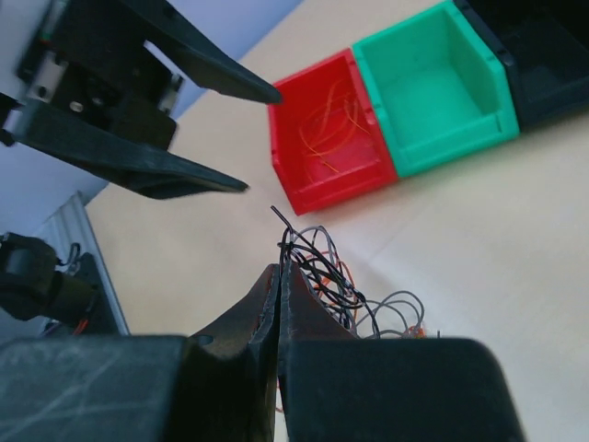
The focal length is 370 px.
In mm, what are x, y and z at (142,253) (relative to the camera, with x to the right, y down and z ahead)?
(-230, 45, 542)

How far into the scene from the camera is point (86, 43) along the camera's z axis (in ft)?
0.661

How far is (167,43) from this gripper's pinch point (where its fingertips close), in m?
0.169

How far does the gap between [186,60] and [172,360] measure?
9.52 inches

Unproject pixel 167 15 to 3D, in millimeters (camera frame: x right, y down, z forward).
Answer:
(-76, -124, 214)

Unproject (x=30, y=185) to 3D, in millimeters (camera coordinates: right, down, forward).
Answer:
(-501, -72, 678)

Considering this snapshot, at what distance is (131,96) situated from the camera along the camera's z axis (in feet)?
0.761

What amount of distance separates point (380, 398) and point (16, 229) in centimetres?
87.6

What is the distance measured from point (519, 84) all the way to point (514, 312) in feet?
0.676

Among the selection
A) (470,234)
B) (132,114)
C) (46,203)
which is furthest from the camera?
(46,203)

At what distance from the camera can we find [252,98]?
9.86 inches

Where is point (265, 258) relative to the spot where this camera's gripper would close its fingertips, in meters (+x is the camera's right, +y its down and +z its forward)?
(-0.032, 0.023, 0.290)

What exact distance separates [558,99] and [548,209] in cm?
10.2

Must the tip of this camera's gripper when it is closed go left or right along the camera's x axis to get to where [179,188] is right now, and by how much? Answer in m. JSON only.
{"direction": "left", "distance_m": 0.073}

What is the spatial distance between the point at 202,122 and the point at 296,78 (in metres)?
0.251

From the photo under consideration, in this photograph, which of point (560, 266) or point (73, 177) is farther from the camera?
point (73, 177)

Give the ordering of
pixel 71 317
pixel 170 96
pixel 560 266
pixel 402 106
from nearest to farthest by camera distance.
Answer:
1. pixel 170 96
2. pixel 560 266
3. pixel 402 106
4. pixel 71 317

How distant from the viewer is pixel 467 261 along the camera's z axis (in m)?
0.336

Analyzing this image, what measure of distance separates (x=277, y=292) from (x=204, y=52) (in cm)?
17.7

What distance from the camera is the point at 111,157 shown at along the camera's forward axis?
0.665ft

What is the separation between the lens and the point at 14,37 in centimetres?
18.6

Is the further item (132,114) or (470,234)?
(470,234)

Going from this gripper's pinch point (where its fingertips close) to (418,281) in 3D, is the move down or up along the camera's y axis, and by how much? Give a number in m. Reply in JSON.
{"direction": "down", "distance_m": 0.036}

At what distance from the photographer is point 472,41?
362 millimetres

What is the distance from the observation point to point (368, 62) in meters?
0.451

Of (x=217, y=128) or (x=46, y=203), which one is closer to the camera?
(x=217, y=128)

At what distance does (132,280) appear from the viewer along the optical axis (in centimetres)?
52.3
